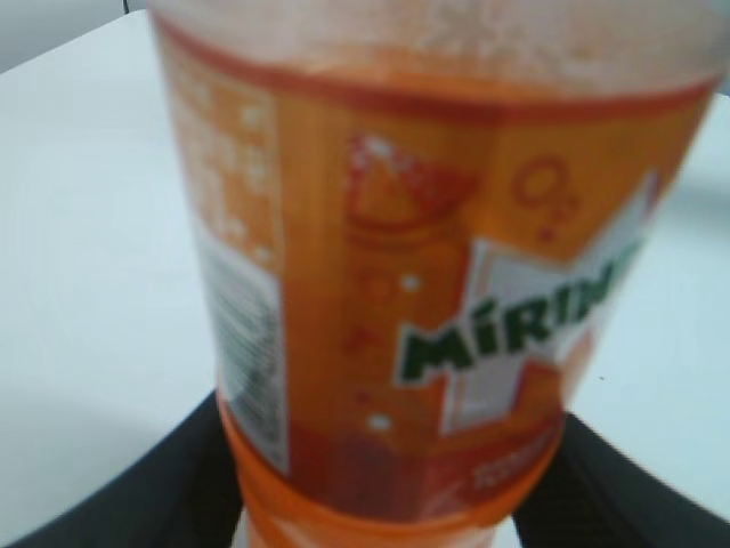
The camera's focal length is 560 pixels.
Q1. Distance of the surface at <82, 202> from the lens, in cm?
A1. about 29.3 cm

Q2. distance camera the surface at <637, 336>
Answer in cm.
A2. about 24.4 cm

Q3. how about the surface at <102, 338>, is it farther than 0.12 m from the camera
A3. yes

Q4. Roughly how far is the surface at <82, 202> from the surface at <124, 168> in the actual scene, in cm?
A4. about 3.8 cm

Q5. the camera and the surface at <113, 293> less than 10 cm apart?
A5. no

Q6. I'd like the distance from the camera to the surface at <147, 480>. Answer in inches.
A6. about 3.2 in

